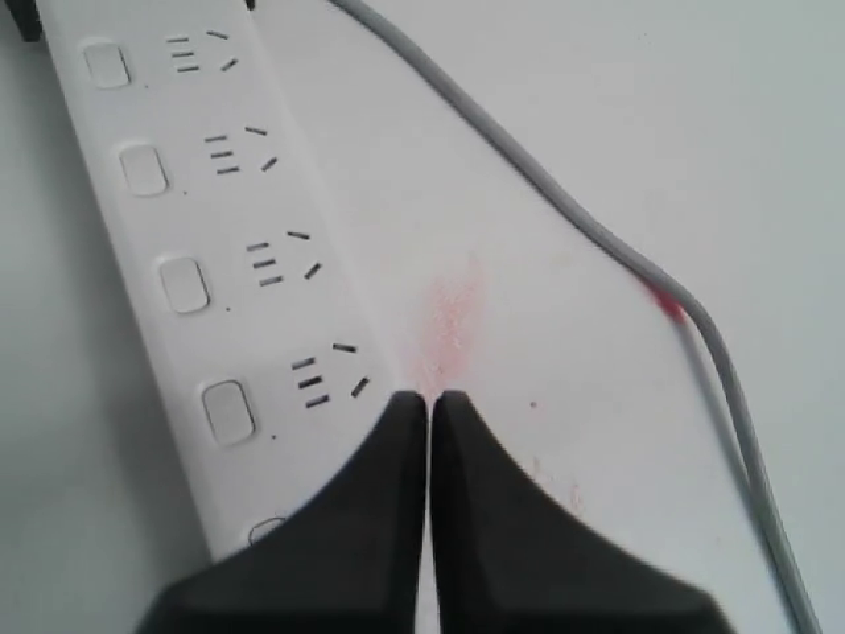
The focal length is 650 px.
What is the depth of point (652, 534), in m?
0.25
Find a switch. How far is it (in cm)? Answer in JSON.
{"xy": [225, 402], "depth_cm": 19.3}
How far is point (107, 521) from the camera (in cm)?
20.0
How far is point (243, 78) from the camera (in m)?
0.24
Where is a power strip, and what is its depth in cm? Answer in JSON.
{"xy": [273, 377], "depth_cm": 20.0}
